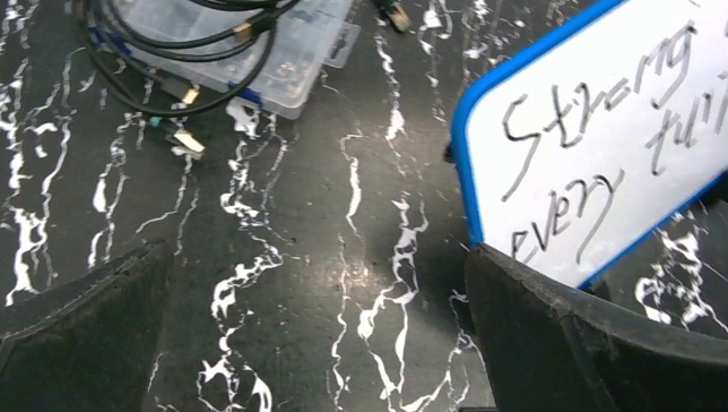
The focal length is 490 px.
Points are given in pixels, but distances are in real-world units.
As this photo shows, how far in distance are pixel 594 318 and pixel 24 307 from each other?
0.107 metres

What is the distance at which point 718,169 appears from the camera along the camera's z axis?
38.3 cm

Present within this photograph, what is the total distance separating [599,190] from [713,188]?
189mm

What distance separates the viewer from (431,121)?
0.410 m

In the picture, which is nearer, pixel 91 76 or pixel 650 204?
pixel 650 204

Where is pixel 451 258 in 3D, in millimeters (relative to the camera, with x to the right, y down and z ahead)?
(66, 40, 380)

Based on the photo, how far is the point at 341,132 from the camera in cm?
39.9

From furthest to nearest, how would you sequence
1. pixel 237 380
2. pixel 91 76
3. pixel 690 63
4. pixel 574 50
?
pixel 91 76 → pixel 237 380 → pixel 690 63 → pixel 574 50

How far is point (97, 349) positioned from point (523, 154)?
19.8cm

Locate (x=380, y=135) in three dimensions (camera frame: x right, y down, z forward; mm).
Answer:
(13, -58, 402)

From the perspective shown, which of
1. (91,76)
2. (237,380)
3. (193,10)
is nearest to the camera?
(237,380)

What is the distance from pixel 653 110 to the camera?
282mm

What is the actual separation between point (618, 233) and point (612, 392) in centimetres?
29.9

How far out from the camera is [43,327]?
0.080 m

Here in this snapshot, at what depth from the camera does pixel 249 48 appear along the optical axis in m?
0.359

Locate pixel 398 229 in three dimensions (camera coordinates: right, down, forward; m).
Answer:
(0.026, 0.018, 0.381)

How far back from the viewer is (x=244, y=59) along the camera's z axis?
1.175 feet

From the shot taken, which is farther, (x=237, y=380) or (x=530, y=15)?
(x=530, y=15)

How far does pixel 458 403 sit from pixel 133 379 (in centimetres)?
28.2

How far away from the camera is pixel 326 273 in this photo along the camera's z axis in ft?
1.201

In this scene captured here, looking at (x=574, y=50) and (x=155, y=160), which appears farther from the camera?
(x=155, y=160)

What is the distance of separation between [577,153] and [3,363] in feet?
0.846

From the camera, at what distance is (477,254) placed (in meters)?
0.143
